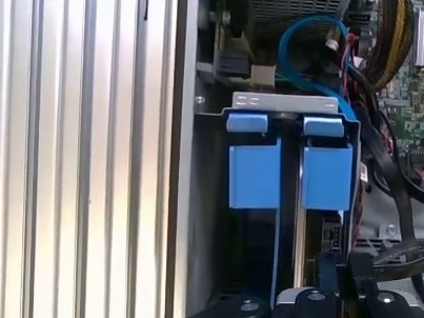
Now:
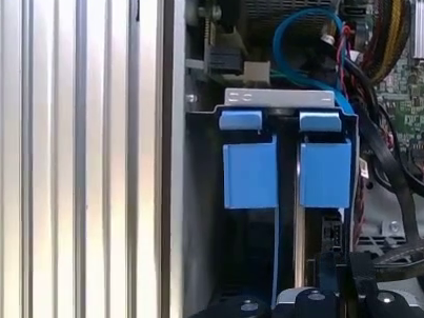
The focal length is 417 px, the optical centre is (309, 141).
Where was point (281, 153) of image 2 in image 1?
[285, 155]
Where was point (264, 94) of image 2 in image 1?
[270, 98]
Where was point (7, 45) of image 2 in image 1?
[17, 40]
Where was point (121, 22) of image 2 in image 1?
[130, 21]
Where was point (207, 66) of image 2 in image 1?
[216, 70]
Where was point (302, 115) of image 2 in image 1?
[306, 120]
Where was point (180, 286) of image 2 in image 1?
[184, 282]
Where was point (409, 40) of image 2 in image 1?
[412, 48]
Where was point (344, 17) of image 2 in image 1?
[348, 23]
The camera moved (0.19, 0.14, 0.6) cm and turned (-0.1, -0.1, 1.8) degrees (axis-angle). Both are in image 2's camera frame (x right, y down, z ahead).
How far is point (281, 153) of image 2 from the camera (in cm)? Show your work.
In image 1: (285, 155)
Lens distortion: small
With the camera's turn undone = (285, 155) rotated by (0.1, 0.1, -1.8) degrees = (286, 155)
Disparity in x = 286 - 281 = 5 px, too small to triangulate
Depth ≈ 17.7 cm
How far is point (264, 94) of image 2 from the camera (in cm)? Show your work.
In image 1: (270, 98)
Lens distortion: small
With the camera's turn undone = (270, 98) rotated by (0.1, 0.1, -1.8) degrees = (269, 99)
Disparity in x = 269 - 264 = 5 px, too small to triangulate
Depth ≈ 16.7 cm
